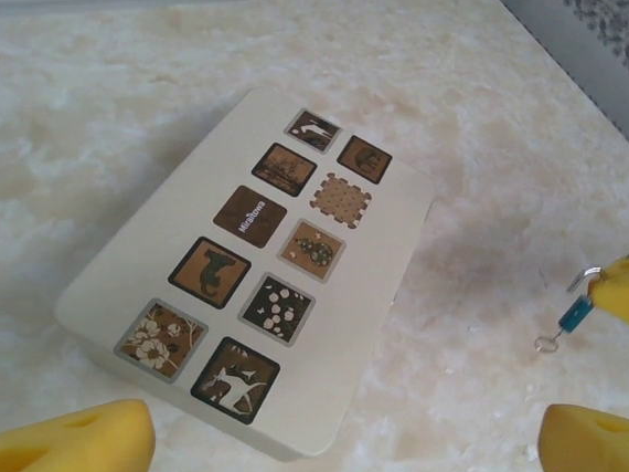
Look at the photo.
What distance lies between the padlock and the tips of the gripper?

Approximately 24.7cm.

From the jaws, how far left or right is the cream box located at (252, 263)?

6.2cm left.

If I'm looking through this camera, how far away is the cream box?

Approximately 28.6cm.

